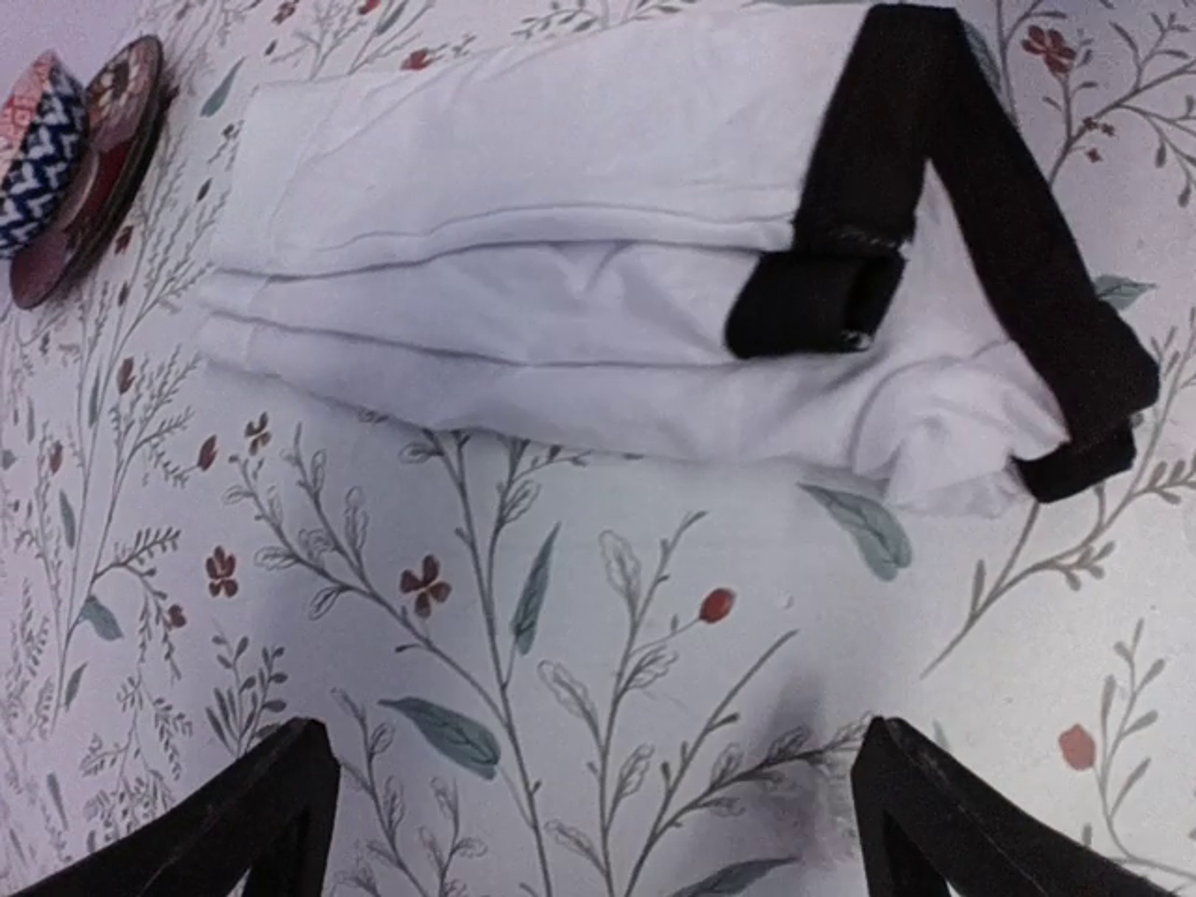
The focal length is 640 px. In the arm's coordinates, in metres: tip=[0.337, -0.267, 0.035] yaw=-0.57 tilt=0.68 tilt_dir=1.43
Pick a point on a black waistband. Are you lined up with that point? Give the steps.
Black waistband: pixel (916, 103)
Spot straight below the gripper: (646, 712)
Gap right in the image ≈ 0.063 m
Gap up in the image ≈ 0.116 m
Image right, in the arm's axes = (cos(yaw), sin(yaw)) = (cos(-0.57), sin(-0.57)) = (0.842, -0.540)
Image up, in the arm's axes = (-sin(yaw), cos(yaw)) = (0.540, 0.842)
Move = gap right * image right + gap up * image up = 0.063 * (0.842, -0.540) + 0.116 * (0.540, 0.842) = (0.116, 0.064) m
Target = tip + move = (0.337, -0.267) + (0.116, 0.064) = (0.453, -0.203) m
Distance to move = sqrt(0.116^2 + 0.064^2) = 0.132 m
Lined up (within 0.02 m)? 0.132 >= 0.02, so no
